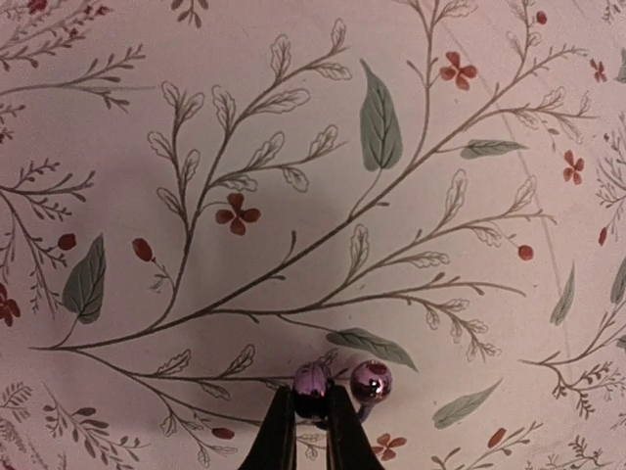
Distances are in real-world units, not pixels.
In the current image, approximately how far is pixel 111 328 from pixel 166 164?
0.196ft

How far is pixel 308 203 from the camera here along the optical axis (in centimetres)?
9.9

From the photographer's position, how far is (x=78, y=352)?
0.098 m

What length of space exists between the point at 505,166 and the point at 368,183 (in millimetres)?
51

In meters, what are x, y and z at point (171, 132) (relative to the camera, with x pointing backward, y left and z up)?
(-0.094, 0.043, 0.030)

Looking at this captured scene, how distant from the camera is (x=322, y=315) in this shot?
10.2 cm

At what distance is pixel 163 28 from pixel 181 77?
0.068 ft

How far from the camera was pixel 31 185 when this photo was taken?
0.092 meters

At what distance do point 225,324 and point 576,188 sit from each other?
5.59 inches

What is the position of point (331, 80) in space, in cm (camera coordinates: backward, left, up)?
(-9.5, -0.6, 4.6)

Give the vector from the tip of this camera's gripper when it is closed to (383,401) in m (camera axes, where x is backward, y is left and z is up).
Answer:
(-0.013, -0.026, -0.009)

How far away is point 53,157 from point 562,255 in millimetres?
194

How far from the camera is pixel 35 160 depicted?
9.1cm

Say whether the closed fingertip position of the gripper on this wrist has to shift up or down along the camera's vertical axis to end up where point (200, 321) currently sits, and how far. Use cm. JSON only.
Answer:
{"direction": "up", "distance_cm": 2.3}

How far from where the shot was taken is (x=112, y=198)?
95 mm

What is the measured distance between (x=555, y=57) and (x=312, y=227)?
12.2 centimetres

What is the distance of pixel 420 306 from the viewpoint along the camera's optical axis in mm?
104

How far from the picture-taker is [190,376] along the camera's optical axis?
4.00 inches

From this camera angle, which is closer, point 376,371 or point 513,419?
point 376,371

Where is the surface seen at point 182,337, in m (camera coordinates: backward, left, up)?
(-0.100, 0.042, -0.035)

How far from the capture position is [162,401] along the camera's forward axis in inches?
4.01

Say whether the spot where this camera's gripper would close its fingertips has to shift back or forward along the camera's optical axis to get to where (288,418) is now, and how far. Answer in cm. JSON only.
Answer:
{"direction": "back", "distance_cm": 2.0}

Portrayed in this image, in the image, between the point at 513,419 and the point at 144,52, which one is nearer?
the point at 144,52

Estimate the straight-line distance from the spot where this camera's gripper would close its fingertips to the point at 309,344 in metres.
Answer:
0.018
